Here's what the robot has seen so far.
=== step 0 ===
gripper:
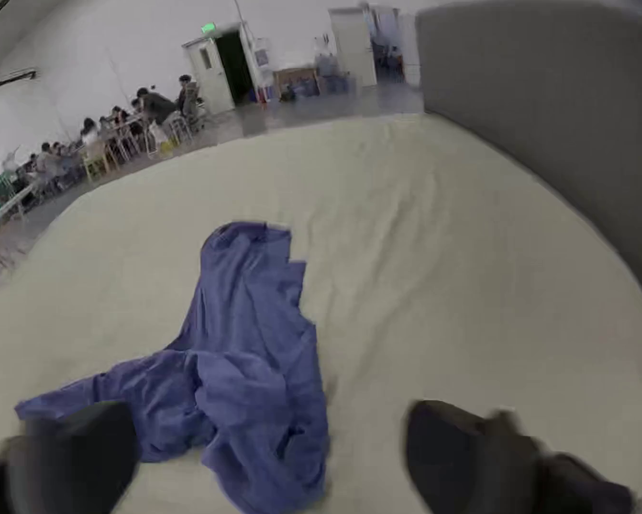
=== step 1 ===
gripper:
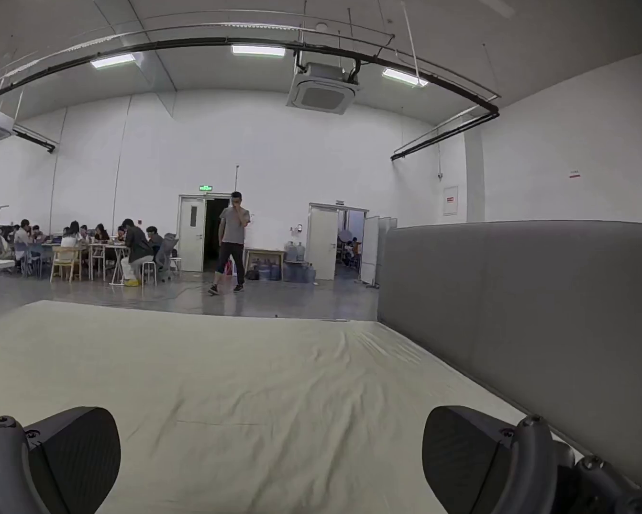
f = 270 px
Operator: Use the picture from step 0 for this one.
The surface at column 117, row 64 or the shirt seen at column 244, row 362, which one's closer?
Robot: the shirt seen at column 244, row 362
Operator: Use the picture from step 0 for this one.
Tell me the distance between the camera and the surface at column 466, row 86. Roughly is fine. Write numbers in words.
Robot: seventy-nine centimetres
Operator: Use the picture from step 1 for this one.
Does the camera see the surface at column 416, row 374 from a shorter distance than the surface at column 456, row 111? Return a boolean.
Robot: true
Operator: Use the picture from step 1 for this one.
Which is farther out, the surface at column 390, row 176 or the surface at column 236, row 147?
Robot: the surface at column 390, row 176
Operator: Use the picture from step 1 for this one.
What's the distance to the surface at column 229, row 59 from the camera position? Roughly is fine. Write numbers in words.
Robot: five hundred twenty-nine centimetres
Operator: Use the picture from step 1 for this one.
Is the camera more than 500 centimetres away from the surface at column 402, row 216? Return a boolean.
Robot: true
